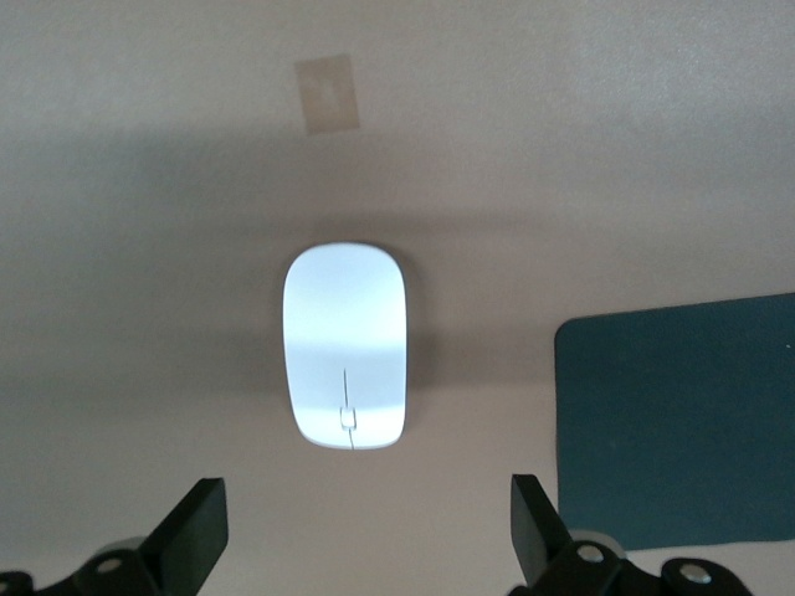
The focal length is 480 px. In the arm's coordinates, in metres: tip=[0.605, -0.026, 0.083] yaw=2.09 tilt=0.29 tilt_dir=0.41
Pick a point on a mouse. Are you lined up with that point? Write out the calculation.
Mouse: at (343, 307)
Where the gripper would land: (384, 372)
Offset right in the image ≈ -0.019 m
Offset up in the image ≈ 0.034 m
Image right, in the arm's axes = (cos(yaw), sin(yaw)) = (cos(2.09), sin(2.09)) = (-0.496, 0.868)
Image up, in the arm's axes = (-sin(yaw), cos(yaw)) = (-0.868, -0.496)
Move = offset right · image right + offset up · image up = -0.019 · (-0.496, 0.868) + 0.034 · (-0.868, -0.496) = (-0.020, -0.033) m
New position = tip + move = (0.605, -0.026) + (-0.020, -0.033) = (0.585, -0.059) m
Distance to move = √((-0.020)² + (-0.033)²) = 0.039 m
Lined up (within 0.02 m)? 0.039 ≥ 0.02, so no
